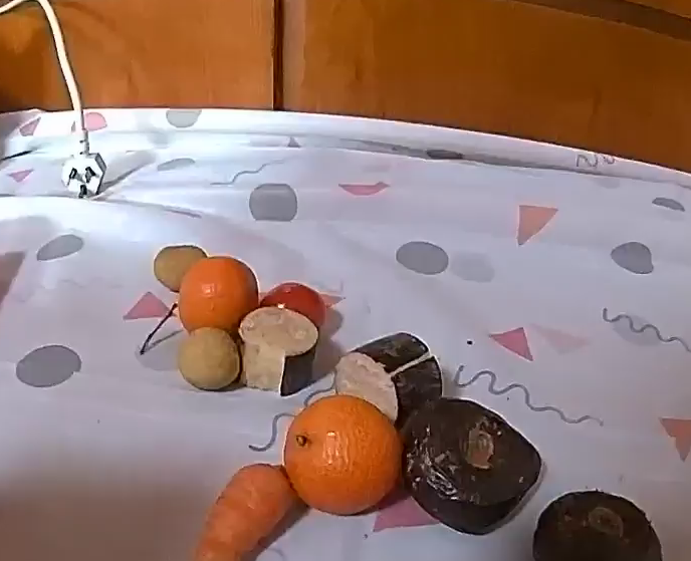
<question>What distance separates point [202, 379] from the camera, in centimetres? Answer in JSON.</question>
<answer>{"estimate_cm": 24.5}</answer>
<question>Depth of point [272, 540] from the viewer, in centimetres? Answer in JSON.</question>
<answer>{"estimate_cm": 18.5}</answer>
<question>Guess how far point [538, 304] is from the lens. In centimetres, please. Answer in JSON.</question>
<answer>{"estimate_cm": 33.1}</answer>
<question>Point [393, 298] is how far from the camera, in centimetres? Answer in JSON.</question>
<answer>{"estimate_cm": 32.3}</answer>
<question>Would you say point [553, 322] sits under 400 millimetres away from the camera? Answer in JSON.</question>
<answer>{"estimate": true}</answer>
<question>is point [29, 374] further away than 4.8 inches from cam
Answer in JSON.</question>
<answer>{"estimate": true}</answer>
